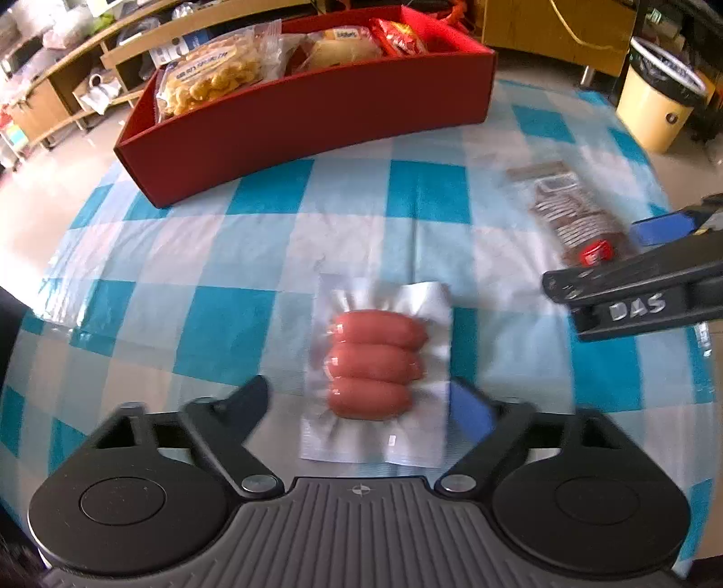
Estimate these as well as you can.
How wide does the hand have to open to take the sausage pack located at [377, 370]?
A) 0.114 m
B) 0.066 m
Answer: B) 0.066 m
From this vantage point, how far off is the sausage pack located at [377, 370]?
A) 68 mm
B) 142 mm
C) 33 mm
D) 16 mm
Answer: B) 142 mm
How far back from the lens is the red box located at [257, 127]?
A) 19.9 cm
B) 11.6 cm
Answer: A) 19.9 cm
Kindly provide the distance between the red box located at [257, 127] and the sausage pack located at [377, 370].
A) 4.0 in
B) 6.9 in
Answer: B) 6.9 in
